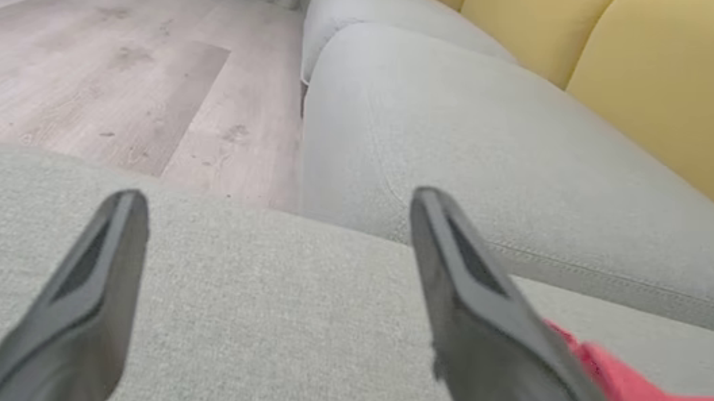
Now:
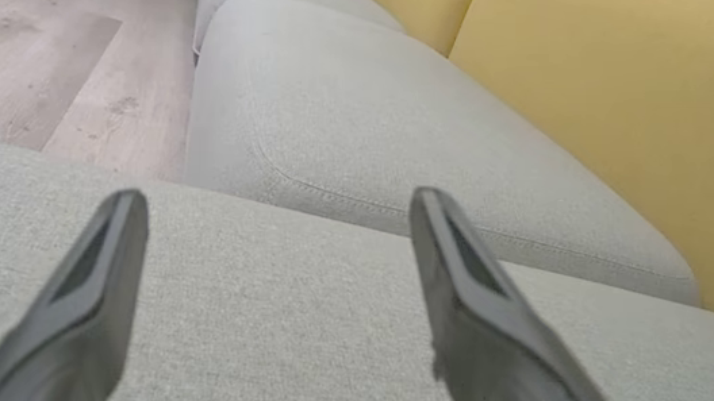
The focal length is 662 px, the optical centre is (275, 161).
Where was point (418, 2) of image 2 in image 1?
[531, 33]
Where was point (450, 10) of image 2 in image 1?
[567, 42]
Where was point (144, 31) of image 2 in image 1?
[251, 60]
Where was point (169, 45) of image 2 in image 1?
[276, 74]
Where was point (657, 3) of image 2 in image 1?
out of view
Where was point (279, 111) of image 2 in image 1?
[404, 148]
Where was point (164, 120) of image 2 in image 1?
[273, 149]
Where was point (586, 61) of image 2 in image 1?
out of view
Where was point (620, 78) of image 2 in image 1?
out of view
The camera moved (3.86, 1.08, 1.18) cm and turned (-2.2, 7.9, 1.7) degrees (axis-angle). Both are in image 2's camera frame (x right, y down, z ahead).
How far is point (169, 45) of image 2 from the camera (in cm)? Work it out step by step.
Same point in image 1: (276, 74)
Lens distortion: small
With the camera's turn undone = (276, 74) rotated by (2.2, -7.9, -1.7) degrees = (181, 48)
Disparity in x = 181 - 169 = 12 px
Pixels from centre = 181 - 275 = -94 px
Depth = (focal length · move right - pixels from centre · move ahead) / disparity = (662 · 3.86 - (-94) · 1.18) / 12 = (2555.32 - (-110.92)) / 12 = 2666.24 / 12 = 222.2 cm
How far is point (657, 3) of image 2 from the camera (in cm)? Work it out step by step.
Same point in image 1: out of view, so can't triangulate
Depth ≈ 101.7 cm
